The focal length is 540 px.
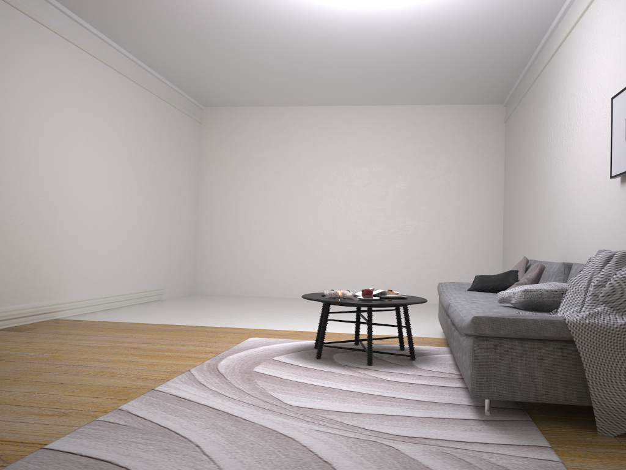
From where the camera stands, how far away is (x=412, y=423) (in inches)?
96.6

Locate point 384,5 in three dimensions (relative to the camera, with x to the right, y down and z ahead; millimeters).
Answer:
(491, -2256, 5309)

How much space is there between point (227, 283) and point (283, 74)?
12.0ft

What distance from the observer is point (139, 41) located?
21.1 ft

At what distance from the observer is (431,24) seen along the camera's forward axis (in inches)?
226

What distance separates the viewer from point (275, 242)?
9.09 meters

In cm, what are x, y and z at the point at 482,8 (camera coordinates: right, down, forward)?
(144, -223, 531)

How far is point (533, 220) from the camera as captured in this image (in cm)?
645

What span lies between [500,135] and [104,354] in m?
6.87

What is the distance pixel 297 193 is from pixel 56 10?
448 centimetres

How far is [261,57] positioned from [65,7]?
2.25 m

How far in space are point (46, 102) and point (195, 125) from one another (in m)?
3.80

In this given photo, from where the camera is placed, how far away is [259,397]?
281cm

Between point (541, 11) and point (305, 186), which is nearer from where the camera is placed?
point (541, 11)

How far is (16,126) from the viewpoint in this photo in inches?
197

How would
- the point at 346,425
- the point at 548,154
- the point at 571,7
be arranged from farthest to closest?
the point at 548,154
the point at 571,7
the point at 346,425

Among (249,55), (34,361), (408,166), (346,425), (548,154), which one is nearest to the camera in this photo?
(346,425)

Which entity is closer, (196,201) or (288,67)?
(288,67)

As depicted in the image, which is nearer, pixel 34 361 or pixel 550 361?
pixel 550 361

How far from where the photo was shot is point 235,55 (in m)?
6.80

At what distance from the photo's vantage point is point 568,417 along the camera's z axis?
266 cm

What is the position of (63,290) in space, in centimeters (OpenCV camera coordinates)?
(-287, 59, 573)

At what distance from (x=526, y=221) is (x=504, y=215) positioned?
170cm
